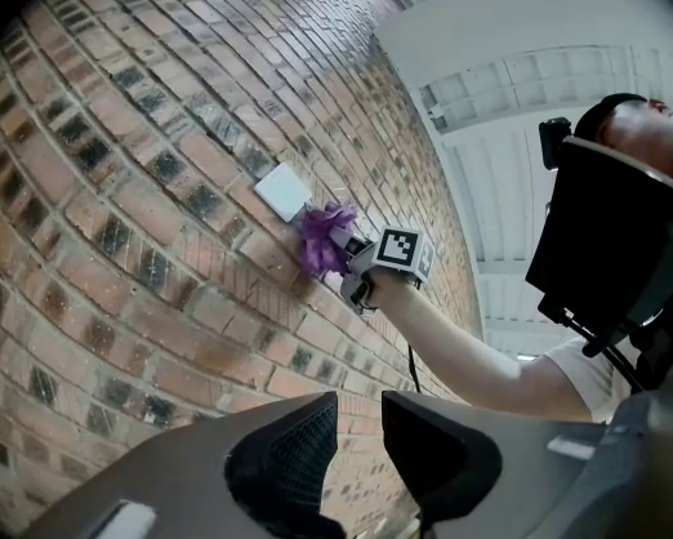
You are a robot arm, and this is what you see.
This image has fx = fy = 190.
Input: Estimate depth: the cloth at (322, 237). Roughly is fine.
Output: Roughly 39 cm from the viewpoint.
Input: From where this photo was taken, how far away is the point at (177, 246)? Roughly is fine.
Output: Estimated at 24 cm.
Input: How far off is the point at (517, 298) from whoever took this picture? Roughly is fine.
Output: Close to 189 cm.
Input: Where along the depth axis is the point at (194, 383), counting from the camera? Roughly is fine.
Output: The camera is 24 cm from the point at (194, 383).
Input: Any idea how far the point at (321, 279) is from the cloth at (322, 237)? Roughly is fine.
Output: My estimate is 9 cm.
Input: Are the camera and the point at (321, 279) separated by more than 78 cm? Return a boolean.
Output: false
